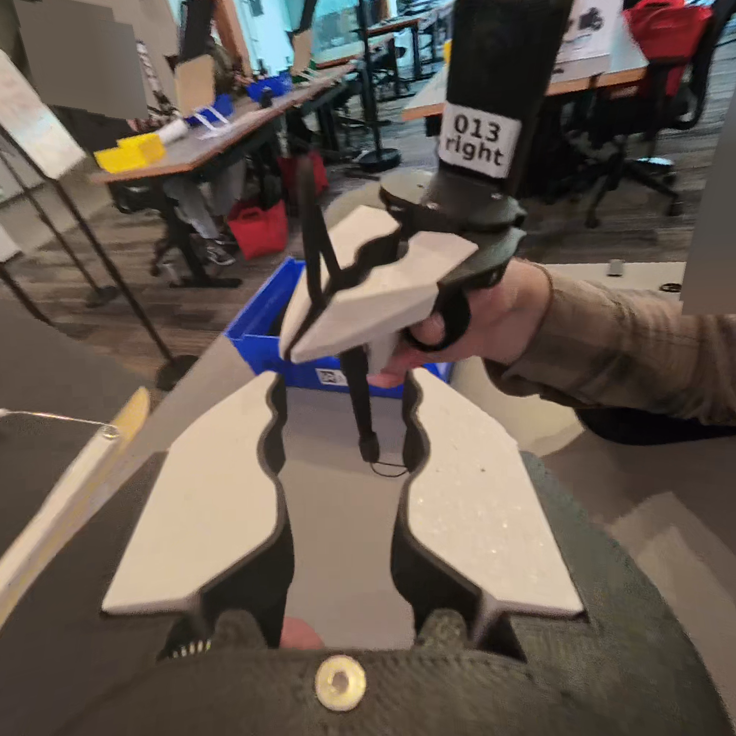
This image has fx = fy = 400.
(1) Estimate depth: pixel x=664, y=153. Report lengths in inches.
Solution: 111.6
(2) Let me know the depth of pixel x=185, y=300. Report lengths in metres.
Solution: 2.530
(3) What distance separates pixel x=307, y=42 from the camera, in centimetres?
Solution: 316.1
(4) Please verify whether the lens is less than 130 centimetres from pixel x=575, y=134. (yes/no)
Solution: No
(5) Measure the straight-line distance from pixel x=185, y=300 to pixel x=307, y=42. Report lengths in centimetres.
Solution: 216.6
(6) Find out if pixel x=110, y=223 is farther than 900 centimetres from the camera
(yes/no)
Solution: No
